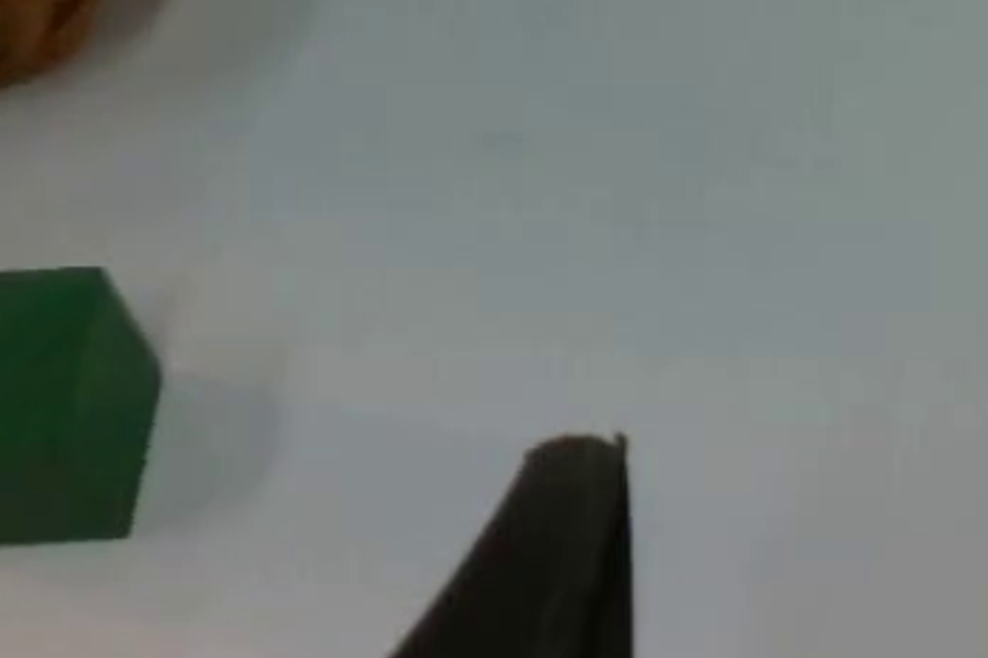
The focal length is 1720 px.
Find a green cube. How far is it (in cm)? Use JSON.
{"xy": [12, 409], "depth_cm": 40.8}
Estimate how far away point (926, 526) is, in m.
0.42
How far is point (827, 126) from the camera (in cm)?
50.5
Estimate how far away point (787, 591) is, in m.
0.41
